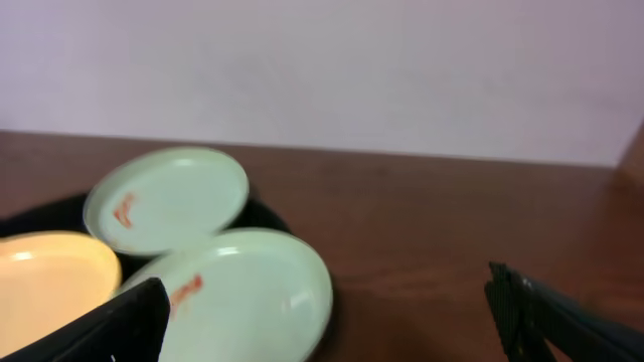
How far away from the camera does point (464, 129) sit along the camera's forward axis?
585 millimetres

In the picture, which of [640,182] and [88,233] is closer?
[88,233]

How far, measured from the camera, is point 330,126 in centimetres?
59.4

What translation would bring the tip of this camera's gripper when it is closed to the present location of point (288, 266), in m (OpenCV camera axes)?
(-0.029, 0.049, 0.219)

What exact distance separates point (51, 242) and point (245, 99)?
351mm

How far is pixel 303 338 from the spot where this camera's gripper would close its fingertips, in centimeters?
18.3

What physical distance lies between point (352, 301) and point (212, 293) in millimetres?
131

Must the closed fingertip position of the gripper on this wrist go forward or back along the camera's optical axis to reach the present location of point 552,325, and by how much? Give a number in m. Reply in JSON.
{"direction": "back", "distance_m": 0.025}

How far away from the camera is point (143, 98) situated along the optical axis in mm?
583

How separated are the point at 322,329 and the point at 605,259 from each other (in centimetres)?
36.6

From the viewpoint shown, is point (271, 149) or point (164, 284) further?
point (271, 149)

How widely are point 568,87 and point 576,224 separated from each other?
0.246 m

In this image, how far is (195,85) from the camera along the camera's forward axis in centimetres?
56.8

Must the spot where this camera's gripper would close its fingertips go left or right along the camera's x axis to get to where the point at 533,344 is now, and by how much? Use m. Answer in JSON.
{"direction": "right", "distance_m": 0.053}

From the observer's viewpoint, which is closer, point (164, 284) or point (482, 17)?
point (164, 284)

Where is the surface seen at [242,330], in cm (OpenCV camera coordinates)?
(-6.4, 12.4, 26.8)

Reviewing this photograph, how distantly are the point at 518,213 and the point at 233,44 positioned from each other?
1.658 feet

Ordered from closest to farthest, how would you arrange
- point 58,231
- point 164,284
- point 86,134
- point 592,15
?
point 164,284, point 58,231, point 592,15, point 86,134

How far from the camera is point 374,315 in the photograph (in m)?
0.300

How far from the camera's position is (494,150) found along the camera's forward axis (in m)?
0.602

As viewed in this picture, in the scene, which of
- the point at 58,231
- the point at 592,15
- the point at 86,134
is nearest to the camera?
the point at 58,231

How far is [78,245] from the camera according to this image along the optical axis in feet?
1.088

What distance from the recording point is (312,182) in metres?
0.506

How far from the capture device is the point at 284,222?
1.282ft

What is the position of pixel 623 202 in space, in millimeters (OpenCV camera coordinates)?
(473, 36, 503)

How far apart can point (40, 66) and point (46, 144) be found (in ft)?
0.441

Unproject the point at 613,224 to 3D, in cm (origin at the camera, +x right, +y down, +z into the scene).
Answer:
(40.9, 6.3, 45.0)
